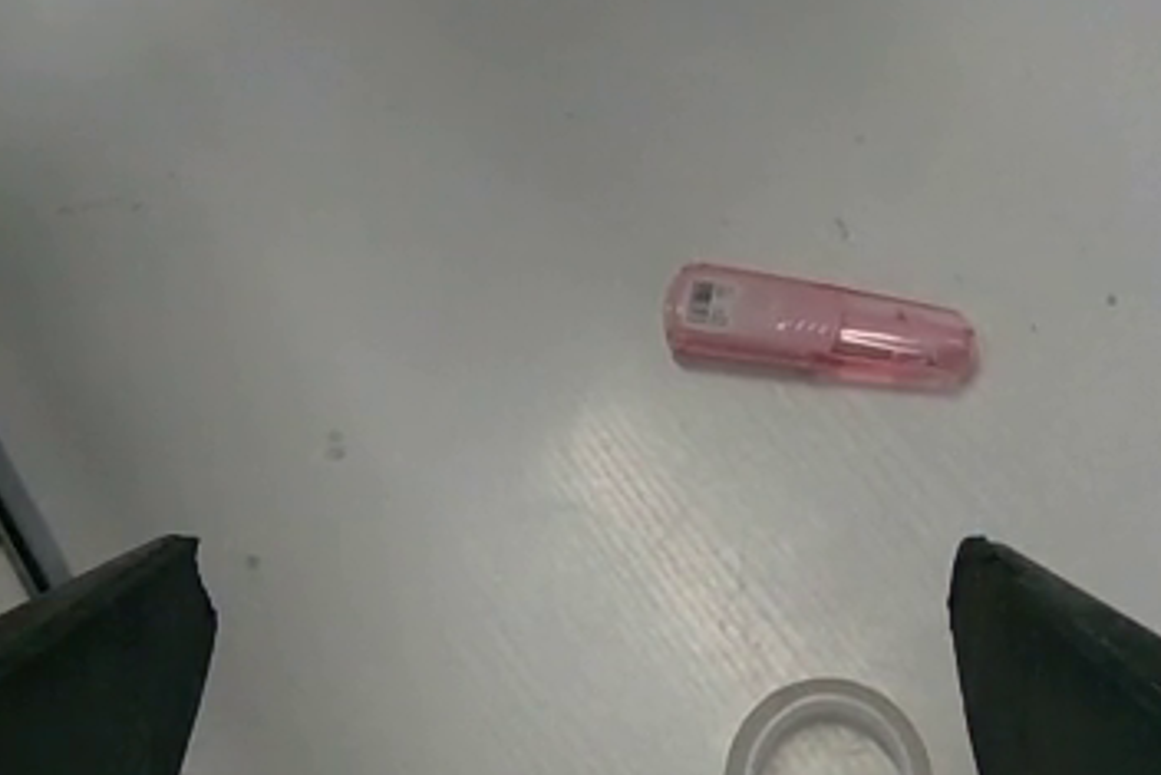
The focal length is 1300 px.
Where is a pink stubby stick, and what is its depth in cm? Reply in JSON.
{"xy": [822, 331], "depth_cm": 35.4}
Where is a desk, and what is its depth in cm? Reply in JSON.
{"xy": [367, 21], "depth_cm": 43.4}
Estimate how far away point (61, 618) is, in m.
0.114
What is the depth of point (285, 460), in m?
0.376
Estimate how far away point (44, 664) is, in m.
0.108
